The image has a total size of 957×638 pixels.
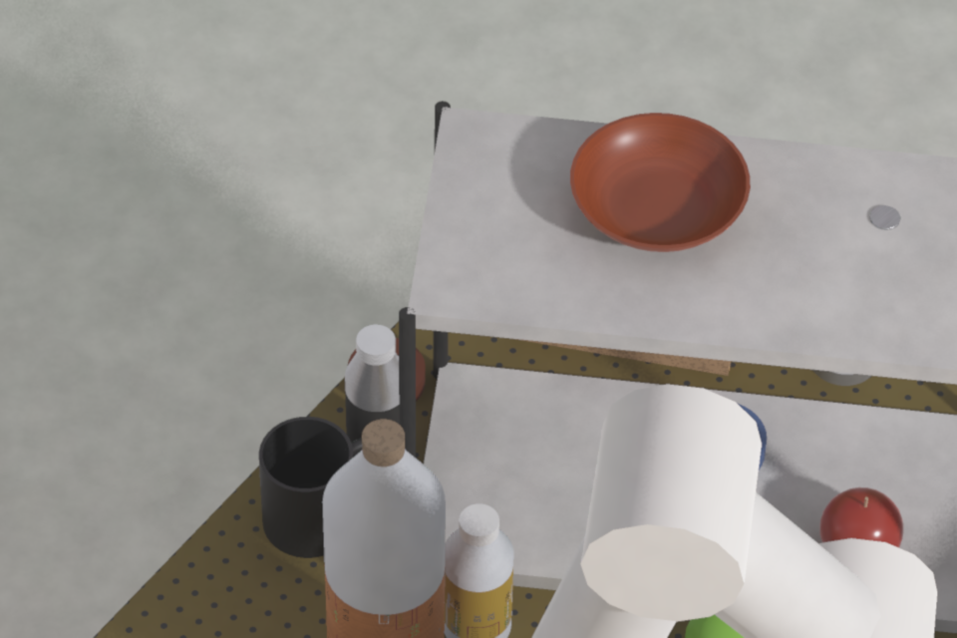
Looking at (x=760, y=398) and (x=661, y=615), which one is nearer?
(x=661, y=615)

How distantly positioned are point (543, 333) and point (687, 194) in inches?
6.41

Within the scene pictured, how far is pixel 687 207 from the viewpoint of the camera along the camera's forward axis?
8.654 feet

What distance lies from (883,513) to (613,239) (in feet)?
1.15

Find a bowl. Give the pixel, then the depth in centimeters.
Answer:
(660, 181), 265.3 centimeters

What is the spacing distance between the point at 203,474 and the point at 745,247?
3.872 feet

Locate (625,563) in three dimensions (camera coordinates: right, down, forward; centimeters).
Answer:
(8.8, 14.6, 214.9)

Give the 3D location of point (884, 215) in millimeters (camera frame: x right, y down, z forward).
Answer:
(297, -75, 2638)

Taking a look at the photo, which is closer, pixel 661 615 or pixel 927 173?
pixel 661 615

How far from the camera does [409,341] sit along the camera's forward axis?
2.59 meters

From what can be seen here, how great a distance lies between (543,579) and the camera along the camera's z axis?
2.81 m

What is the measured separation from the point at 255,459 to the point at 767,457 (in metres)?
0.93

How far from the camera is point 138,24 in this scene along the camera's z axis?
4077 millimetres

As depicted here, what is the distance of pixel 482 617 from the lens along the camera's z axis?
2746 millimetres

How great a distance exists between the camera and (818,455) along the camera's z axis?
2.89 m

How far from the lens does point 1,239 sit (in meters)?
3.87

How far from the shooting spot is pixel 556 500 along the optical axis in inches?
112.40
